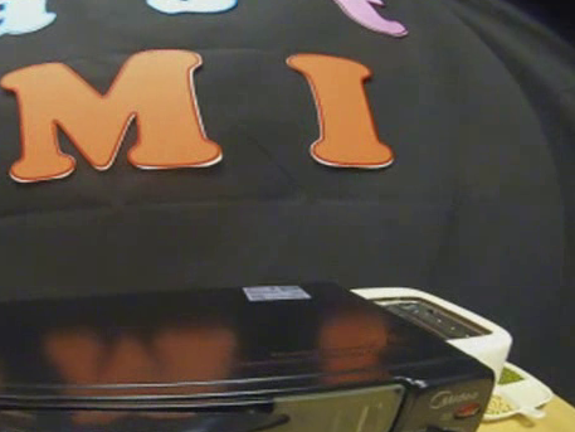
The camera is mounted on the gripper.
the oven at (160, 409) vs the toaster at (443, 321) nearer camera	the oven
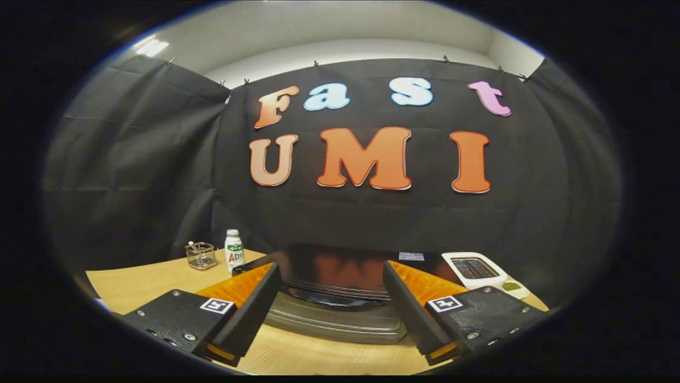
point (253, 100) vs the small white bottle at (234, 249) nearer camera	the small white bottle at (234, 249)
